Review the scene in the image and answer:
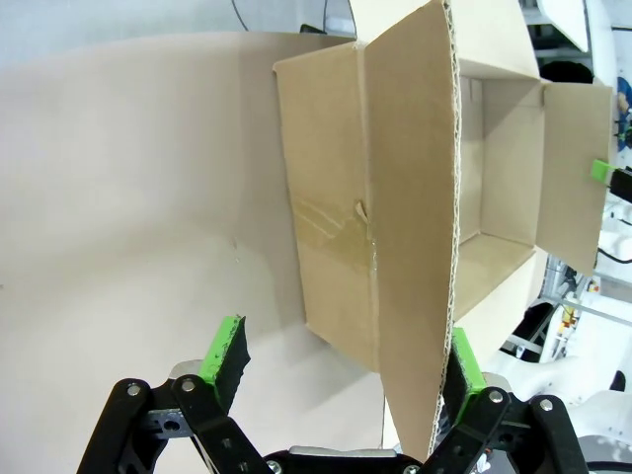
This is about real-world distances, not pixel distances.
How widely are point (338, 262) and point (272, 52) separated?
0.626 feet

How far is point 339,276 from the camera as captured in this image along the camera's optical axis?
0.895ft

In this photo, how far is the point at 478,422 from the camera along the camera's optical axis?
8.2cm

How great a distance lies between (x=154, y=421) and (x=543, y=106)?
48.5cm

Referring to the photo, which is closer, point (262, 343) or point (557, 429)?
point (557, 429)

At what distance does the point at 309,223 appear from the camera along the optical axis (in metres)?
0.295

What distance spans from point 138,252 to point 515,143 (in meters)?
0.456

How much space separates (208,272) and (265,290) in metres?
0.059

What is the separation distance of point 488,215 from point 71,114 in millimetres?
511

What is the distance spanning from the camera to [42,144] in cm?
17.7

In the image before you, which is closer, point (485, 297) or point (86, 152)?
point (86, 152)

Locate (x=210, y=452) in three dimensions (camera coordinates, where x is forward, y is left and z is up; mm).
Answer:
(68, 25, -44)

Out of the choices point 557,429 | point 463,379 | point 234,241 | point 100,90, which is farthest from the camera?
point 234,241

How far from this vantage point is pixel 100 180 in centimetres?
21.0

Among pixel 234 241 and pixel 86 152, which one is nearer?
pixel 86 152

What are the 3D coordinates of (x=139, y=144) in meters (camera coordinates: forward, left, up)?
(0.224, 0.131, 0.079)

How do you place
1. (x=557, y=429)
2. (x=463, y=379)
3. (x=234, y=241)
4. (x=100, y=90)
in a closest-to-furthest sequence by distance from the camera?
(x=557, y=429), (x=463, y=379), (x=100, y=90), (x=234, y=241)

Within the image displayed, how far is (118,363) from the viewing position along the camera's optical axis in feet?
0.775

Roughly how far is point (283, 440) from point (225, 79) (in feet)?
1.211

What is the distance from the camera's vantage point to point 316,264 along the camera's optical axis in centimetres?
30.2

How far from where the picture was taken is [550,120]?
357mm

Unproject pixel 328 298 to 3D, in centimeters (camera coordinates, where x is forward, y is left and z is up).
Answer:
(29.9, -0.4, -3.7)

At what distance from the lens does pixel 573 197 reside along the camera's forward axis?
354mm
